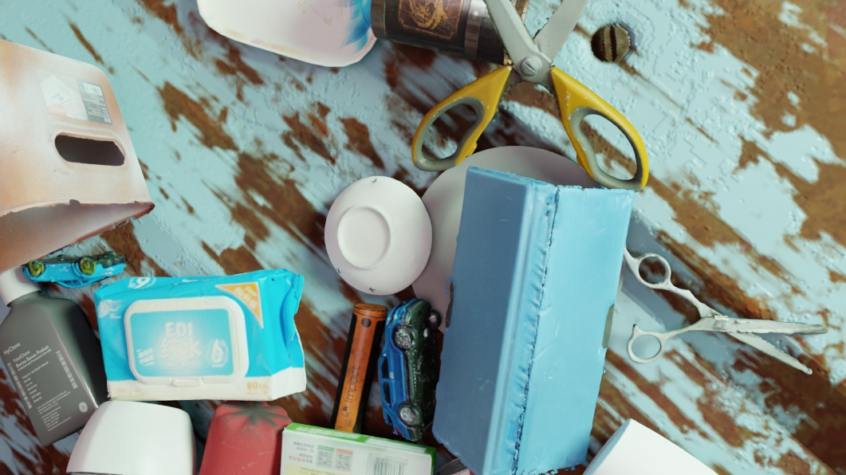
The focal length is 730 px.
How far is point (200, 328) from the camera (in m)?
0.641
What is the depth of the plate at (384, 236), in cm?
62.8
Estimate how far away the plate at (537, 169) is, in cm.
60.7
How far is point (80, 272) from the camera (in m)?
0.706
